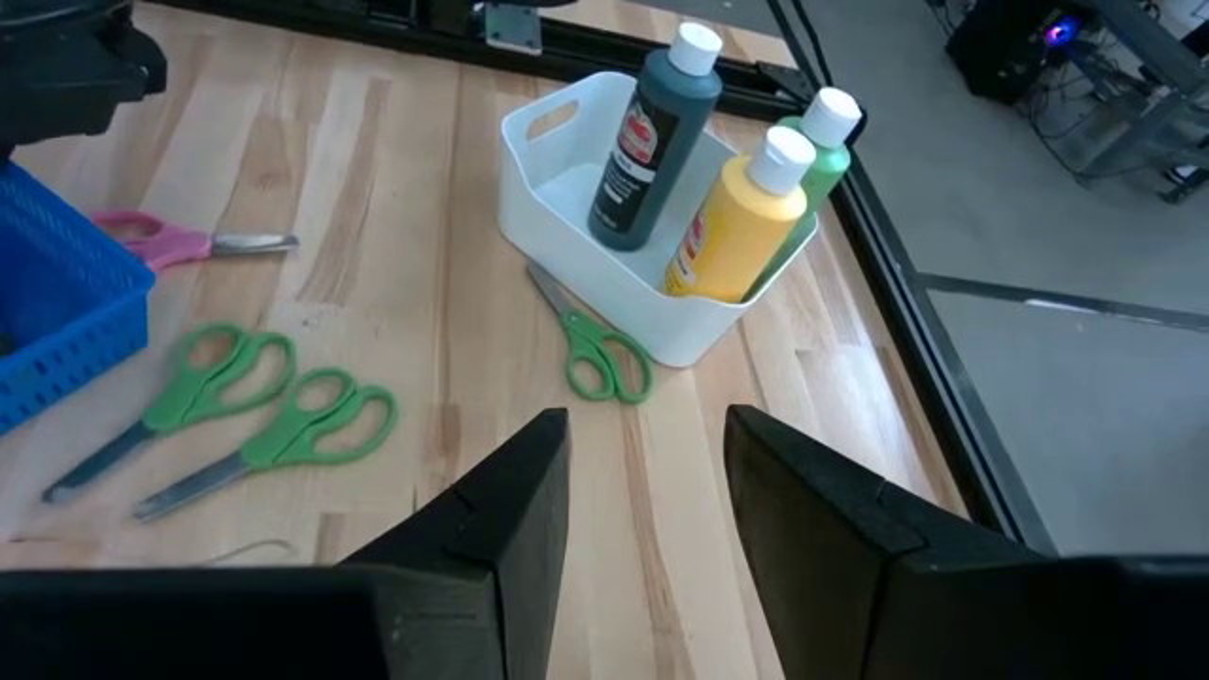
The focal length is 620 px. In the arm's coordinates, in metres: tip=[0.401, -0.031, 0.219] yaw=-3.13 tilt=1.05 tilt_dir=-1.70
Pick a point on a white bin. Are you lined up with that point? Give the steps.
White bin: pixel (565, 140)
Spot straight below the gripper: below the image
Gap right in the image ≈ 0.004 m
Gap up in the image ≈ 0.353 m
Image right, in the arm's axes = (cos(yaw), sin(yaw)) = (cos(-3.13), sin(-3.13)) = (-1.000, -0.012)
Image up, in the arm's axes = (-sin(yaw), cos(yaw)) = (0.012, -1.000)
Move = gap right × image right + gap up × image up = 0.004 × (-1.000, -0.012) + 0.353 × (0.012, -1.000) = (0.000, -0.353) m
Goal = tip + move = (0.401, -0.031) + (0.000, -0.353) = (0.401, -0.384) m
Length of the move = √(0.000² + (-0.353)²) = 0.353 m
Lined up (within 0.02 m)? 0.353 ≥ 0.02, so no
